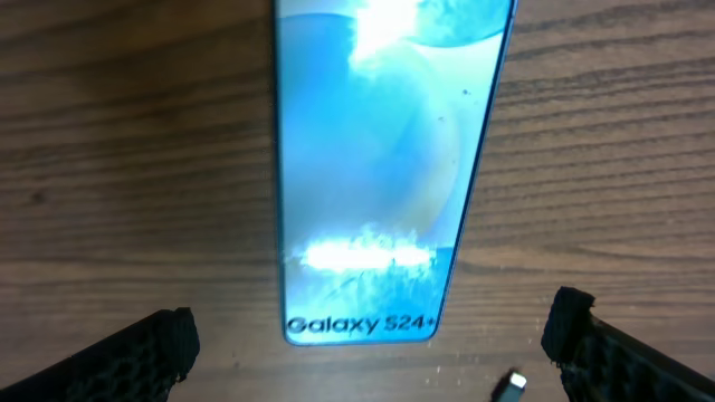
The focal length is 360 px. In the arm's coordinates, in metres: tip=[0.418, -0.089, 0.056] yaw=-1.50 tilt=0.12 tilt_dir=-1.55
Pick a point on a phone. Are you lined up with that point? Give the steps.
Phone: at (388, 63)
Spot straight below the gripper: (340, 228)
Offset right in the image ≈ 0.016 m
Offset up in the image ≈ 0.061 m
Image right, in the arm's axes = (cos(yaw), sin(yaw)) = (cos(-1.50), sin(-1.50)) = (0.071, -0.997)
Image up, in the arm's axes = (-sin(yaw), cos(yaw)) = (0.997, 0.071)
Move = offset right * image right + offset up * image up = 0.016 * (0.071, -0.997) + 0.061 * (0.997, 0.071) = (0.062, -0.012) m
New position = tip + move = (0.418, -0.089) + (0.062, -0.012) = (0.480, -0.101) m
Length of the move = sqrt(0.062^2 + (-0.012)^2) = 0.063 m
Lined up (within 0.02 m)? 0.063 >= 0.02, so no
